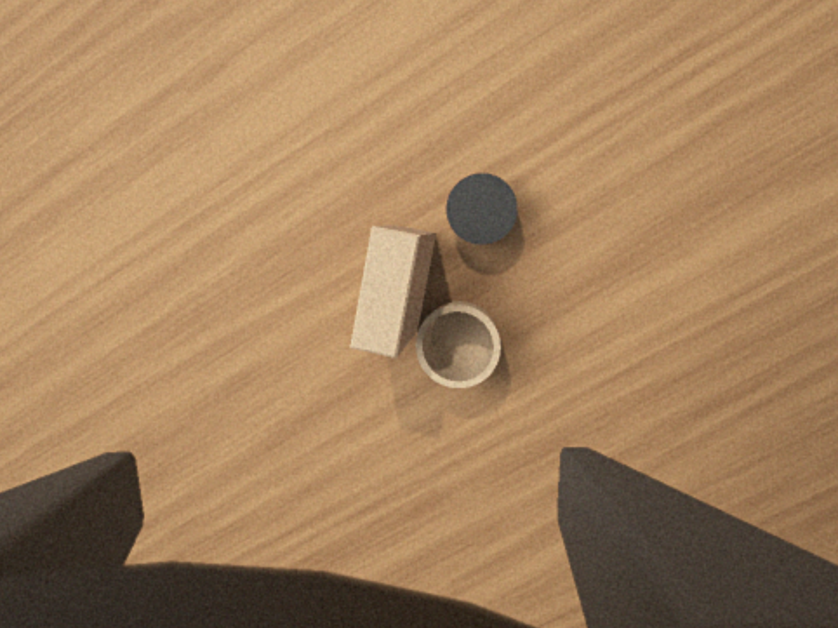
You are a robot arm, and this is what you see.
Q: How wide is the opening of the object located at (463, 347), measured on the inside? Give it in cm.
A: 2.7
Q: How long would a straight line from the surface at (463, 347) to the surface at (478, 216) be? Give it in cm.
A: 5.5
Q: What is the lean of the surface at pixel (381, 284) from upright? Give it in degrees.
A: 90
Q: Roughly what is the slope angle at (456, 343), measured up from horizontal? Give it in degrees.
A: 0
